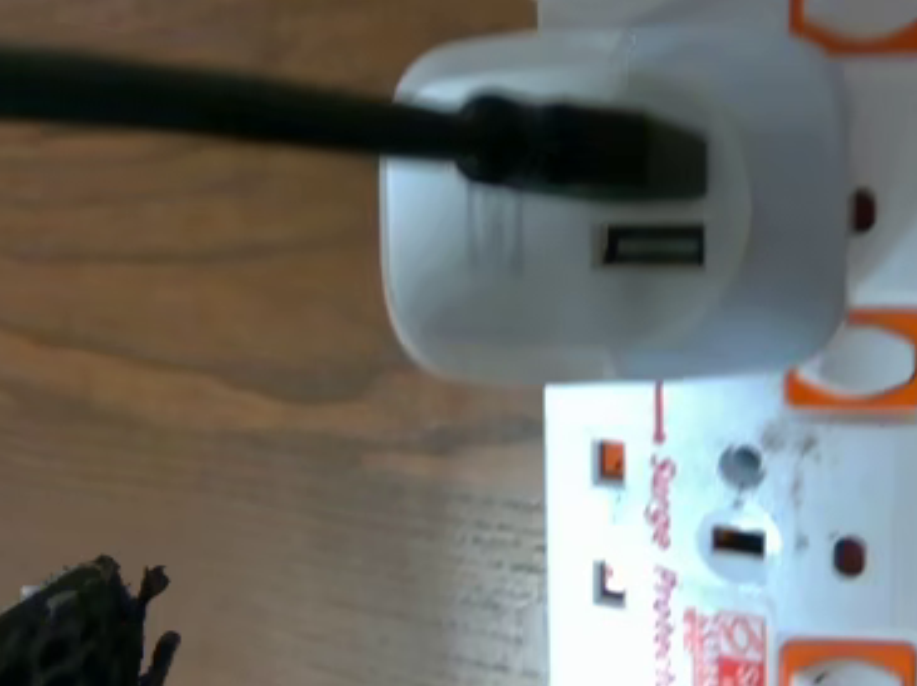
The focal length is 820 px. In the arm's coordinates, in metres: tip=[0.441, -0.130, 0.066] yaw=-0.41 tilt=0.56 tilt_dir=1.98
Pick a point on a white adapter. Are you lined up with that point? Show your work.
White adapter: pixel (553, 290)
Where the gripper would land: (638, 498)
Gap right in the picture: about -0.003 m
Gap up in the picture: about 0.036 m
Picture right, in the arm's axes = (cos(yaw), sin(yaw)) = (cos(-0.41), sin(-0.41)) = (0.917, -0.399)
Picture up, in the arm's axes = (-sin(yaw), cos(yaw)) = (0.399, 0.917)
Move = gap right * picture right + gap up * picture up = -0.003 * (0.917, -0.399) + 0.036 * (0.399, 0.917) = (0.012, 0.034) m
Goal = tip + move = (0.441, -0.130) + (0.012, 0.034) = (0.453, -0.096) m
Distance to move = sqrt(0.012^2 + 0.034^2) = 0.036 m
Lined up (within 0.02 m)? 0.036 >= 0.02, so no
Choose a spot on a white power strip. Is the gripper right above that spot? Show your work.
White power strip: pixel (742, 488)
Where the gripper would land: (638, 498)
Gap right in the picture: about 0.017 m
Gap up in the picture: about 0.003 m
Picture right, in the arm's axes = (cos(yaw), sin(yaw)) = (cos(-0.41), sin(-0.41)) = (0.917, -0.399)
Picture up, in the arm's axes = (-sin(yaw), cos(yaw)) = (0.399, 0.917)
Move = gap right * picture right + gap up * picture up = 0.017 * (0.917, -0.399) + 0.003 * (0.399, 0.917) = (0.017, -0.004) m
Goal = tip + move = (0.441, -0.130) + (0.017, -0.004) = (0.458, -0.134) m
Distance to move = sqrt(0.017^2 + (-0.004)^2) = 0.017 m
Lined up (within 0.02 m)? 0.017 < 0.02, so yes
